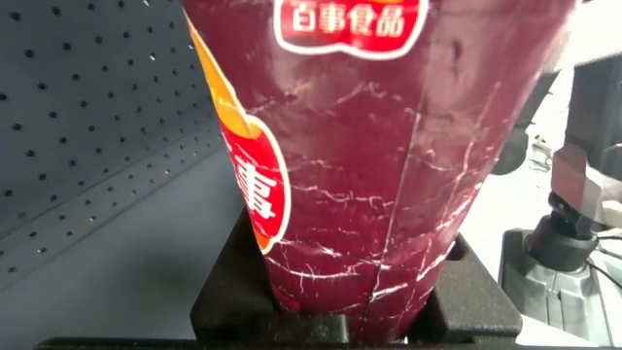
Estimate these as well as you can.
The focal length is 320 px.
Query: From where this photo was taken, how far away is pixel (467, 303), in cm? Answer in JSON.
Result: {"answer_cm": 6.9}
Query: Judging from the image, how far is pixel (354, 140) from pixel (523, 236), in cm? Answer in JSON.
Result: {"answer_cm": 63.4}
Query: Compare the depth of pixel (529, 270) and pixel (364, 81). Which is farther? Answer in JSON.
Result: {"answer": "pixel (529, 270)"}
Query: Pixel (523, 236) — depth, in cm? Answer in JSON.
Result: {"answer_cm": 55.0}
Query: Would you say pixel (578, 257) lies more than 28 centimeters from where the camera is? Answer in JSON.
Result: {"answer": true}
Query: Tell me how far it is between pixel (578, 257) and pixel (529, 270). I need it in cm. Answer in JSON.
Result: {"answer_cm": 6.8}
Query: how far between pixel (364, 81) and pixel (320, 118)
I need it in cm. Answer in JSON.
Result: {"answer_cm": 0.7}
